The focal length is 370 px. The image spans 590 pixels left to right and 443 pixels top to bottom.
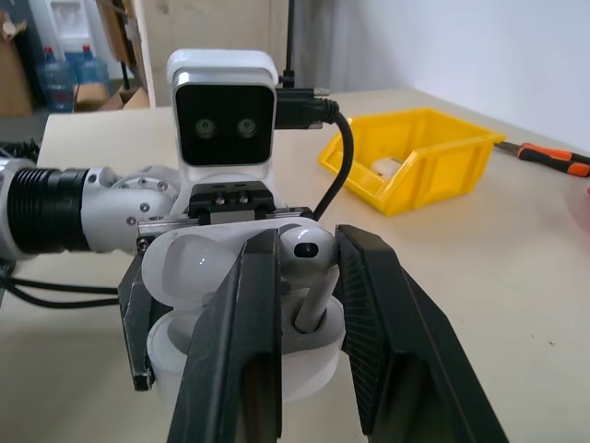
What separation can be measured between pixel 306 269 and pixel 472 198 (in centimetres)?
42.0

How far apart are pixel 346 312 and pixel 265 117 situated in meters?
0.10

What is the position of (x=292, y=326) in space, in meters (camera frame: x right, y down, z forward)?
(0.001, 0.030, 0.104)

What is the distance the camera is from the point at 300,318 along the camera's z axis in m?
0.10

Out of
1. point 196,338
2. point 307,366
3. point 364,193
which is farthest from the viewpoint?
point 364,193

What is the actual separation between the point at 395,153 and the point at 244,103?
39.5 centimetres

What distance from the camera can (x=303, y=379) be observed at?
10.2cm

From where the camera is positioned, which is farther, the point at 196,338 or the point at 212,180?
the point at 212,180

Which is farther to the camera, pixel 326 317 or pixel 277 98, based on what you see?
pixel 277 98

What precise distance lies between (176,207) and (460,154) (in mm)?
326

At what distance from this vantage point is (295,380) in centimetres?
10.2

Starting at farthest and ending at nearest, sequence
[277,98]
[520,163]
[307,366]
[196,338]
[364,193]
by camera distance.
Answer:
[520,163], [364,193], [277,98], [307,366], [196,338]

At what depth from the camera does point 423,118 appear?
501 millimetres

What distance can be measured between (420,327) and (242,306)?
31 millimetres

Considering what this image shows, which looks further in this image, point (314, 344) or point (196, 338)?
point (314, 344)

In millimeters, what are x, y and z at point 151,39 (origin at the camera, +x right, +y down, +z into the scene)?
(-359, -476, 952)

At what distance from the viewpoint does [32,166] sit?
22.8cm

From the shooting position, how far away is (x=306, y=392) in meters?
0.10

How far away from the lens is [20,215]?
20.7cm

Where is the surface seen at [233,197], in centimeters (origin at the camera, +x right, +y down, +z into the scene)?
(-2.3, -1.0, 15.2)

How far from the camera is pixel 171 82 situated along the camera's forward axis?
14.0 cm

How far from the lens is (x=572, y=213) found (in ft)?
1.41

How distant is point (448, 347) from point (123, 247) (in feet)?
0.69
